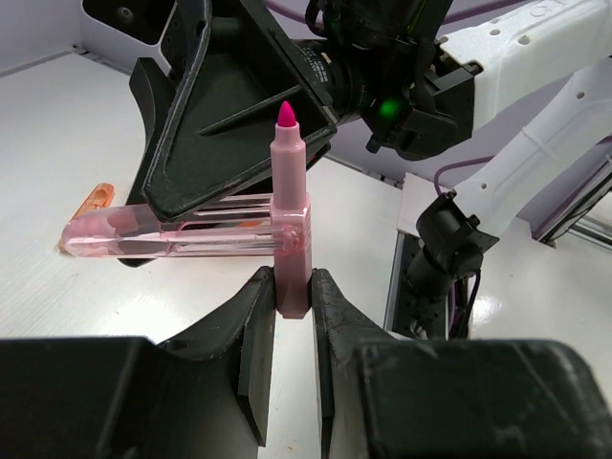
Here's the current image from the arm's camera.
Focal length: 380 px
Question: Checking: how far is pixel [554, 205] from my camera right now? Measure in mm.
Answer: 705 mm, roughly.

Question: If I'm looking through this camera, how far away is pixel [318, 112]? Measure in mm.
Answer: Pixel [318, 112] sits about 160 mm away.

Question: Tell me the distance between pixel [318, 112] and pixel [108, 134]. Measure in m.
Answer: Approximately 0.533 m.

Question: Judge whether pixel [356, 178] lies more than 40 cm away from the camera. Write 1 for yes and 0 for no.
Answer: 1

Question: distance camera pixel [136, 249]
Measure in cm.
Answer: Depth: 13.1 cm.

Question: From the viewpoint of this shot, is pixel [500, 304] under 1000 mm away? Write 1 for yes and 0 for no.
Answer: 1

